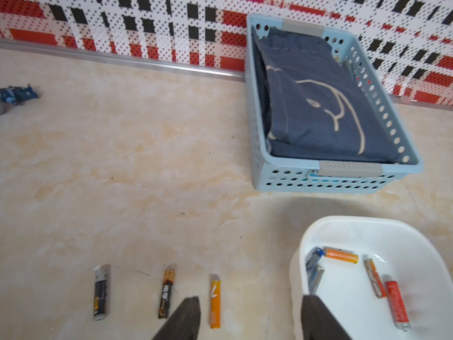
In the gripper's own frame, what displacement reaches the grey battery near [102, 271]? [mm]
left: 153 mm, down: 85 mm, forward: 98 mm
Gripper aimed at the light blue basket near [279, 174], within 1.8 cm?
no
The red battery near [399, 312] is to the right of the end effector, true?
yes
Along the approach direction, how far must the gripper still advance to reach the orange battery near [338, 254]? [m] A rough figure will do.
0.14 m
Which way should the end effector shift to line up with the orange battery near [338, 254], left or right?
right
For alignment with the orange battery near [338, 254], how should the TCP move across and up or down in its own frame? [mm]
right: 111 mm, down: 103 mm
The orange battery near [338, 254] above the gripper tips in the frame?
yes
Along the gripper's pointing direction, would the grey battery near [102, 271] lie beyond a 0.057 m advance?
yes
